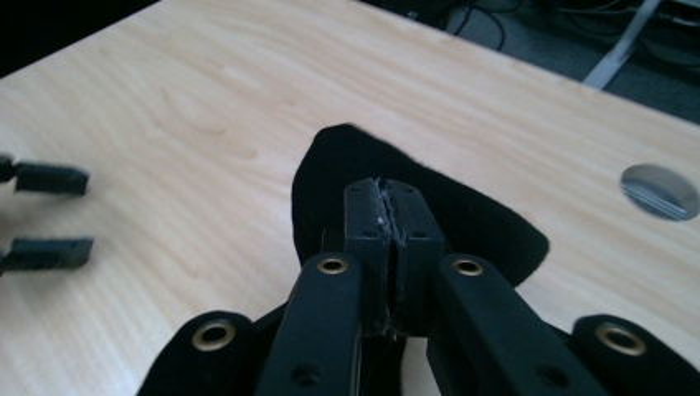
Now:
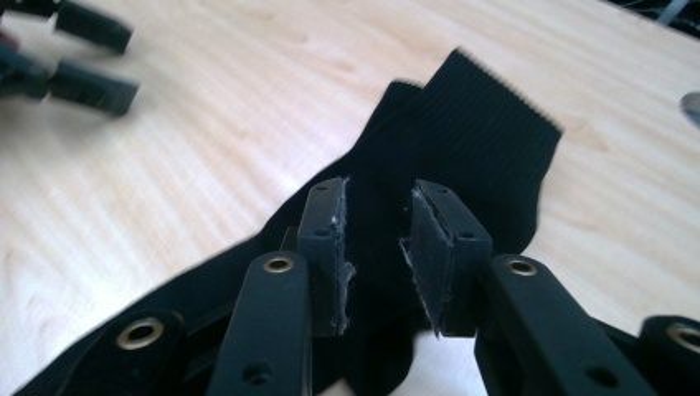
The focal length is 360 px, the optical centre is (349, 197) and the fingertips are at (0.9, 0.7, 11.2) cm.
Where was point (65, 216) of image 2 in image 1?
[27, 389]
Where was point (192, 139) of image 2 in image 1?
[148, 284]
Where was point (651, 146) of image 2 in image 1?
[592, 235]
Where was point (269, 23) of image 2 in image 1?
[221, 140]
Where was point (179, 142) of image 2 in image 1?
[136, 289]
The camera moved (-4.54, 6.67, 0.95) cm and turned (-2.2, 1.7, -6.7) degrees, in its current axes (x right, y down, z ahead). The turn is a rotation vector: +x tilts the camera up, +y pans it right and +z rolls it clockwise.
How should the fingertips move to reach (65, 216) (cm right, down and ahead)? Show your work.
Match in image 1: (27, 389)
Lens distortion: small
With the camera's turn undone = (27, 389) rotated by (2.2, -1.7, 6.7) degrees = (-7, 337)
Disparity in y = 337 - 216 = 121 px
Pixels from centre = 337 - 197 = 140 px
Depth = (focal length * move down - pixels from centre * move ahead) / disparity = (360 * 6.67 - 140 * 0.95) / 121 = (2401.2 - 133) / 121 = 2268.2 / 121 = 18.7 cm
Right of the camera ~ -14.9 cm
Down from the camera ~ 1.0 cm
Offset = (right, down, depth) - fingertips = (-14.9, 1.0, 18.7) - (0.9, 0.7, 11.2) = (-15.8, 0.3, 7.5) cm
Is that point where the fingertips would close? no
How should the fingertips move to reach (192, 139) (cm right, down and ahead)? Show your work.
Match in image 1: (148, 284)
Lens distortion: small
With the camera's turn undone = (148, 284) rotated by (2.2, -1.7, 6.7) degrees = (127, 246)
Disparity in y = 246 - 139 = 107 px
Pixels from centre = 246 - 197 = 49 px
Depth = (focal length * move down - pixels from centre * move ahead) / disparity = (360 * 6.67 - 49 * 0.95) / 107 = (2401.2 - 46.55) / 107 = 2354.65 / 107 = 22.0 cm
Right of the camera = (x - centre x) * depth / focal length = (192 - 349) * 22.0 / 360 = -9.6 cm
Down from the camera = (y - centre y) * depth / focal length = (139 - 197) * 22.0 / 360 = -3.5 cm
Offset = (right, down, depth) - fingertips = (-9.6, -3.5, 22.0) - (0.9, 0.7, 11.2) = (-10.5, -4.2, 10.8) cm
Is that point where the fingertips would close? no
